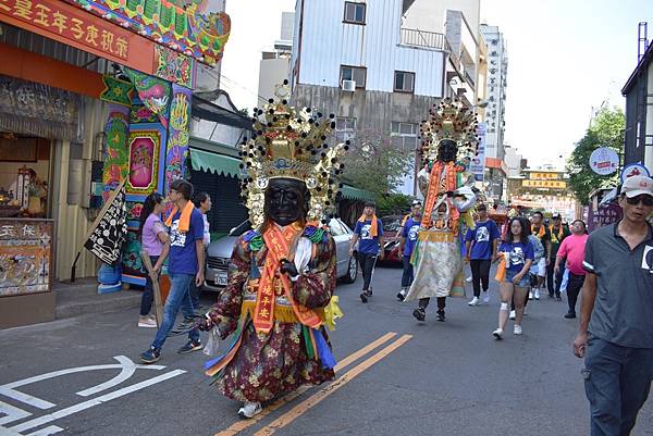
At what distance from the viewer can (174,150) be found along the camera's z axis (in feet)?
30.5

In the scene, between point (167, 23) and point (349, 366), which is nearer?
point (349, 366)

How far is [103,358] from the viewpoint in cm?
586

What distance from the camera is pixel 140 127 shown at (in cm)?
956

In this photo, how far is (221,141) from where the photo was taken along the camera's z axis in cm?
1358

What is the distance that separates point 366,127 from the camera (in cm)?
2692

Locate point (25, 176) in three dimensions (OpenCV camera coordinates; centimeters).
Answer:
(-487, -67, 954)

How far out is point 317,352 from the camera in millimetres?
4574

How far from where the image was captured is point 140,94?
28.9 feet

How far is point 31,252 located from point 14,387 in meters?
2.76

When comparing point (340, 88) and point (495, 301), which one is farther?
point (340, 88)

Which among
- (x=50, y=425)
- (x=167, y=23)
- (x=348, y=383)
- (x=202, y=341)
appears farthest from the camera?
(x=167, y=23)

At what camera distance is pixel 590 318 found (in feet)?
11.8

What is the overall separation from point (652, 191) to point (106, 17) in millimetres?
7061

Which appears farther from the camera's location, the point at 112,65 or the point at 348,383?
the point at 112,65

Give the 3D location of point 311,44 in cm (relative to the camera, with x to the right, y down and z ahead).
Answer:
(-71, -842, 2848)

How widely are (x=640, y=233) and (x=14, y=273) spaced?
662 centimetres

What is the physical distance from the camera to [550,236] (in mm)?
11945

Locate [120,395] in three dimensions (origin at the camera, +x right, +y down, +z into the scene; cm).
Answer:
(-166, 143, 475)

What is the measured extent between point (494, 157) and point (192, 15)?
198ft

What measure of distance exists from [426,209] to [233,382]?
186 inches

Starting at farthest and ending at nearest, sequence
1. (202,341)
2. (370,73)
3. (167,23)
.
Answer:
(370,73)
(167,23)
(202,341)

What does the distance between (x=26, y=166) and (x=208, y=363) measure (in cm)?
662
